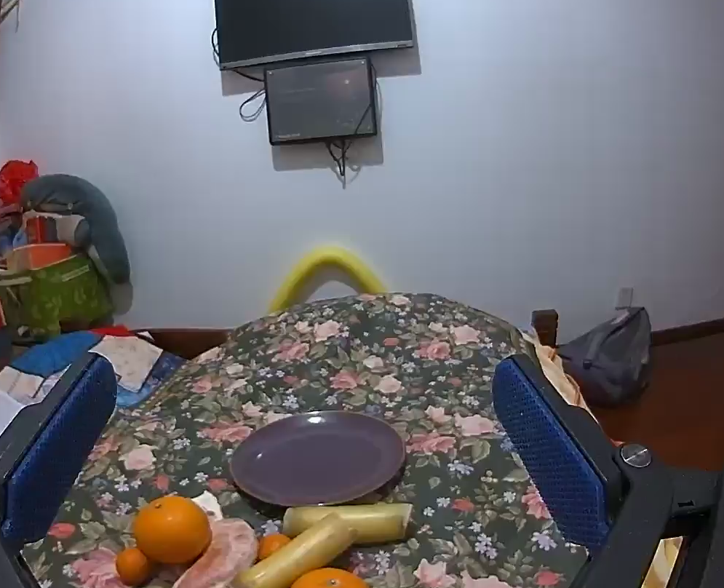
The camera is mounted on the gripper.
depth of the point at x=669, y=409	1.38 m
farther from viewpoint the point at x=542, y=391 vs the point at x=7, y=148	the point at x=7, y=148
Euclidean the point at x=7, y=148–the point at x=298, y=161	1.54 m
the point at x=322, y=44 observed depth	1.42 m
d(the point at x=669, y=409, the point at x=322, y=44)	1.87 m
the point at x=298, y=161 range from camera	1.62 m
